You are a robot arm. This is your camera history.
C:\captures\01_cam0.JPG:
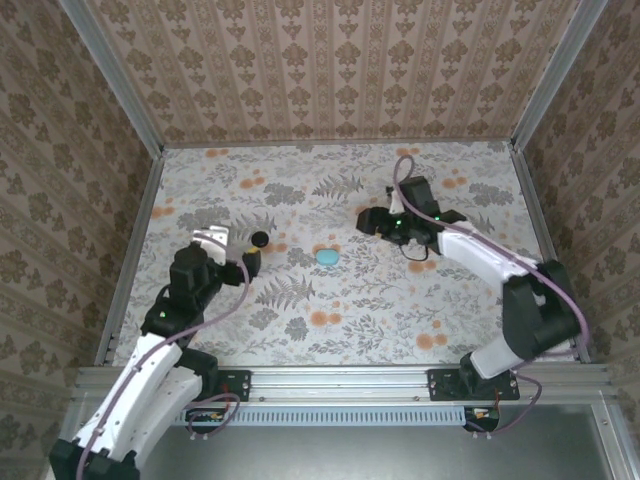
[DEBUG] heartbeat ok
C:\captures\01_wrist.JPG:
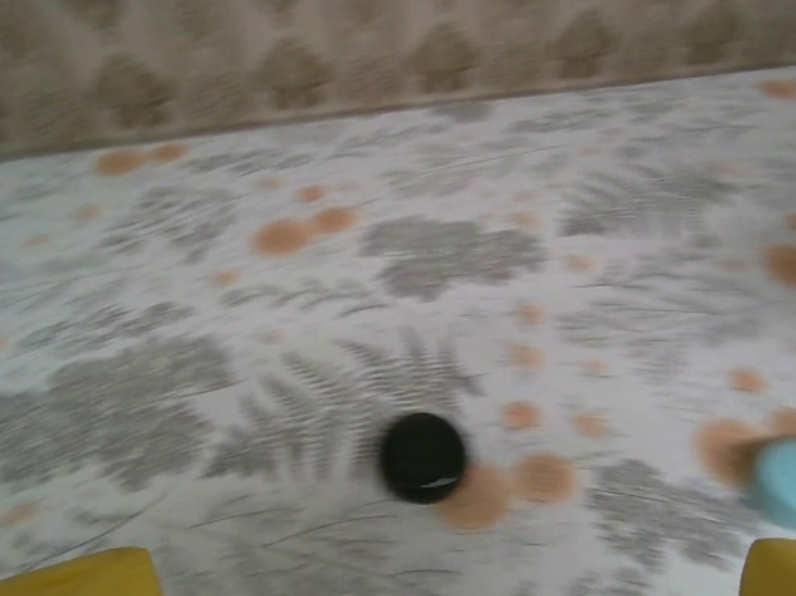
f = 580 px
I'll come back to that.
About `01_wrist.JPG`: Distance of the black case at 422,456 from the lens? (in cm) around 29.1 cm
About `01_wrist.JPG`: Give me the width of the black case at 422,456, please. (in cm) around 4.5 cm
